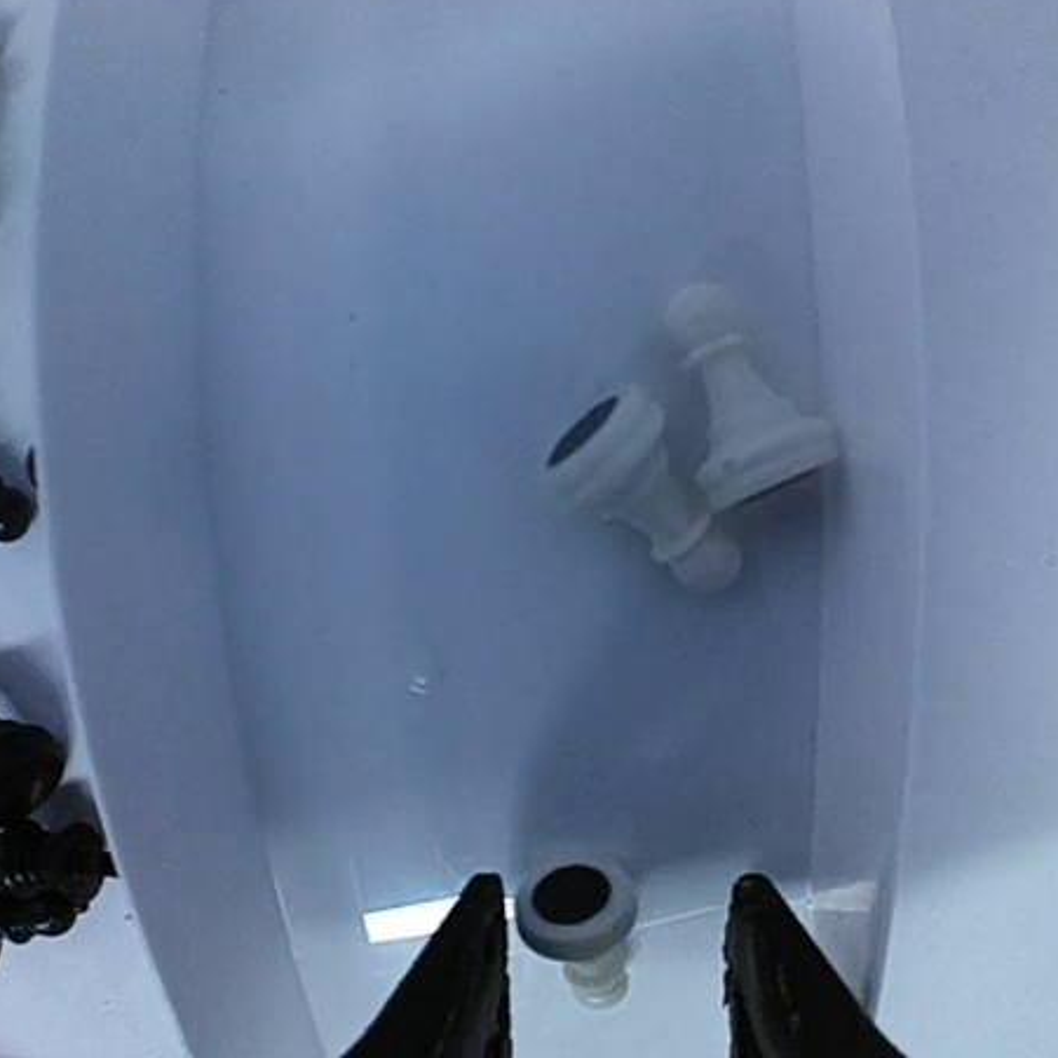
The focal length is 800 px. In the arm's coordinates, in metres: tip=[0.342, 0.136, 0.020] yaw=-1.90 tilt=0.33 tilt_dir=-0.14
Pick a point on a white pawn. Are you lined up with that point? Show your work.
White pawn: at (768, 446)
Where the gripper would land: (619, 915)
Gap right in the image ≈ 0.017 m
Gap up in the image ≈ 0.060 m
Image right, in the arm's axes = (cos(yaw), sin(yaw)) = (cos(-1.90), sin(-1.90)) = (-0.323, -0.946)
Image up, in the arm's axes = (-sin(yaw), cos(yaw)) = (0.946, -0.323)
Move = gap right · image right + gap up · image up = 0.017 · (-0.323, -0.946) + 0.060 · (0.946, -0.323) = (0.051, -0.035) m
Target = tip + move = (0.342, 0.136) + (0.051, -0.035) = (0.393, 0.101) m
Distance to move = √(0.051² + (-0.035)²) = 0.062 m
Lined up (within 0.02 m)? 0.062 ≥ 0.02, so no
